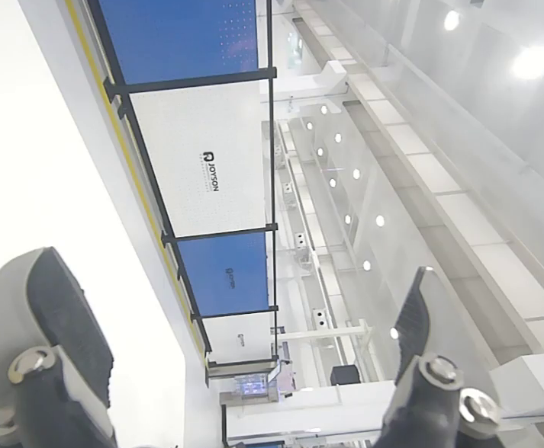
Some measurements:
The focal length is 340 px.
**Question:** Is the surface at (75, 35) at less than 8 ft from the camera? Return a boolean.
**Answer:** true

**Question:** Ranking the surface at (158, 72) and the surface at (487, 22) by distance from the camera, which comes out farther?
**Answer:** surface at (487, 22)

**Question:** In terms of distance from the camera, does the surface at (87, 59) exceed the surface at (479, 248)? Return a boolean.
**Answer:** false

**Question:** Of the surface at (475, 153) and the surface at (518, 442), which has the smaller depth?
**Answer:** surface at (518, 442)

